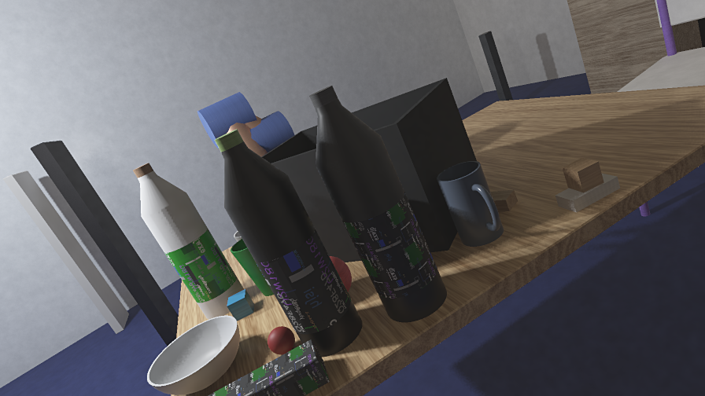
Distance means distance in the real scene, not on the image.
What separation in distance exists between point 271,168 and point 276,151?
1.419 ft

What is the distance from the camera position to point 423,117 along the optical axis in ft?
2.31

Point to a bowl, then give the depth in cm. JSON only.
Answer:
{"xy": [196, 356], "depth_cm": 69.5}

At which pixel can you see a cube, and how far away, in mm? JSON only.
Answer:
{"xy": [583, 174], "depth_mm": 627}

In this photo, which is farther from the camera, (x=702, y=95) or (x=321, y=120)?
(x=702, y=95)

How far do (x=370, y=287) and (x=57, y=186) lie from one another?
136.8 centimetres

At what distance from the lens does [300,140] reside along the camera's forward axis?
102.2cm

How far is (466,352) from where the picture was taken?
1334 millimetres

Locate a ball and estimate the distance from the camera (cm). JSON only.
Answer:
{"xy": [281, 340], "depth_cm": 60.1}

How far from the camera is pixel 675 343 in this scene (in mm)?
1066

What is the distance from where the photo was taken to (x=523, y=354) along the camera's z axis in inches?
48.56

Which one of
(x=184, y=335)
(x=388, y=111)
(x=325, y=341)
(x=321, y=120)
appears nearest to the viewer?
(x=321, y=120)

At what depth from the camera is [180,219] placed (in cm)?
77.3

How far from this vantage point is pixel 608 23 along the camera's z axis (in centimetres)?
240.7

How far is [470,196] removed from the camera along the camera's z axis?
2.074 feet

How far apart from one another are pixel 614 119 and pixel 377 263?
0.65 meters

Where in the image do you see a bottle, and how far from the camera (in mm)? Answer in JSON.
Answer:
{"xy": [375, 211], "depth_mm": 513}

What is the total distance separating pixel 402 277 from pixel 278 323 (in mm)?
271

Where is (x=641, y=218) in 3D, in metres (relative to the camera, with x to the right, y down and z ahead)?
(1.044, 0.072, 1.566)

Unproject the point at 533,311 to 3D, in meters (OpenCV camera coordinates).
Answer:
(0.573, 0.359, 1.371)

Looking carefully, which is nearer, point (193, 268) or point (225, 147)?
point (225, 147)
